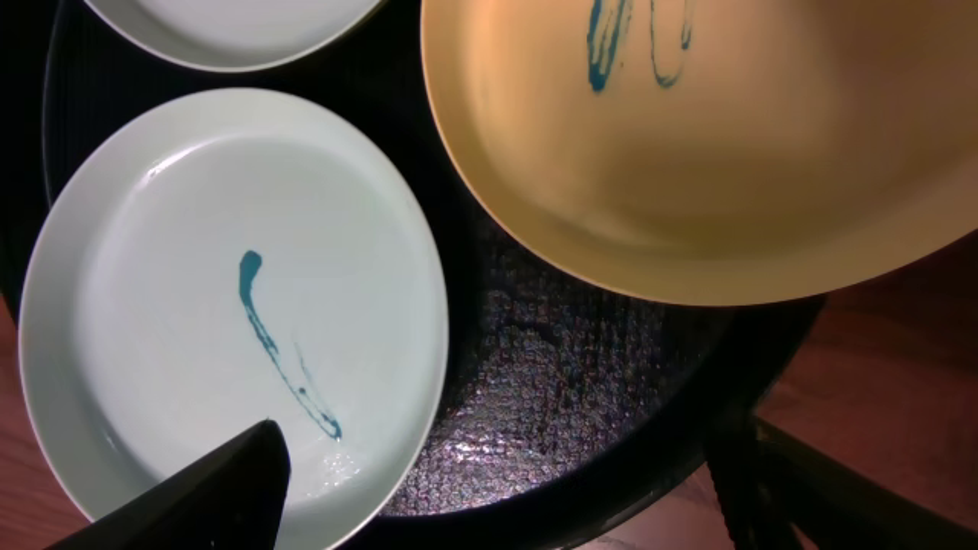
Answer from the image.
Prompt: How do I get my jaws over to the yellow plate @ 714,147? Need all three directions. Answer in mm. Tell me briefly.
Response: The yellow plate @ 714,147 is 70 millimeters to the right, 43 millimeters up and 83 millimeters forward.

